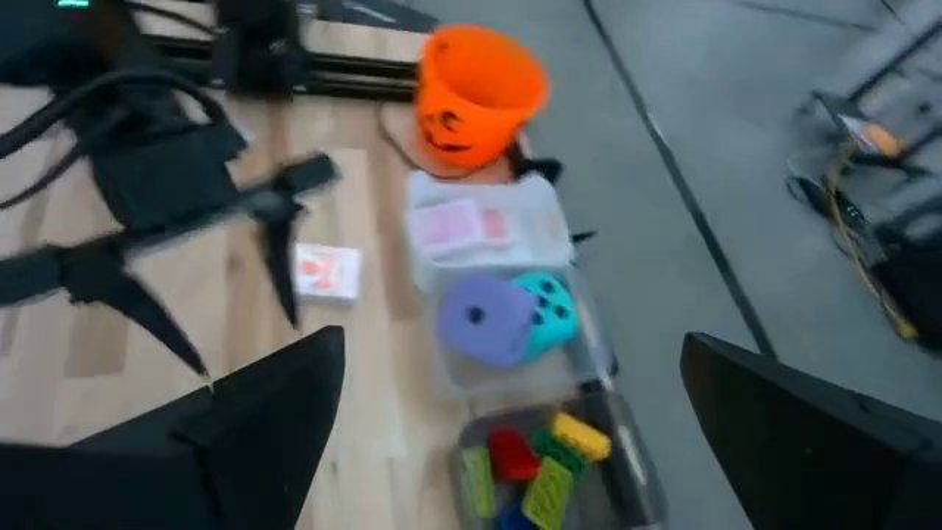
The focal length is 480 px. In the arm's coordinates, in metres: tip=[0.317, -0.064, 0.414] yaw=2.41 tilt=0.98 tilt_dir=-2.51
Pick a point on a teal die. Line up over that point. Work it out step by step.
Teal die: at (548, 312)
Where the gripper would land: (347, 526)
Gap right in the image ≈ 0.183 m
Gap up in the image ≈ 0.211 m
Image right, in the arm's axes = (cos(yaw), sin(yaw)) = (cos(2.41), sin(2.41)) = (-0.744, 0.668)
Image up, in the arm's axes = (-sin(yaw), cos(yaw)) = (-0.668, -0.744)
Move = gap right × image right + gap up × image up = 0.183 × (-0.744, 0.668) + 0.211 × (-0.668, -0.744) = (-0.277, -0.035) m
Target = tip + move = (0.317, -0.064) + (-0.277, -0.035) = (0.040, -0.099) m
Length of the move = √((-0.277)² + (-0.035)²) = 0.279 m
Lined up before the move (within 0.02 m)? 0.279 ≥ 0.02, so no
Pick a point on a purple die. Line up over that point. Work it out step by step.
Purple die: at (483, 321)
Where the gripper would land: (347, 526)
Gap right in the image ≈ 0.092 m
Gap up in the image ≈ 0.165 m
Image right, in the arm's axes = (cos(yaw), sin(yaw)) = (cos(2.41), sin(2.41)) = (-0.744, 0.668)
Image up, in the arm's axes = (-sin(yaw), cos(yaw)) = (-0.668, -0.744)
Move = gap right × image right + gap up × image up = 0.092 × (-0.744, 0.668) + 0.165 × (-0.668, -0.744) = (-0.179, -0.061) m
Target = tip + move = (0.317, -0.064) + (-0.179, -0.061) = (0.138, -0.125) m
Length of the move = √((-0.179)² + (-0.061)²) = 0.189 m
Lined up before the move (within 0.02 m)? 0.189 ≥ 0.02, so no
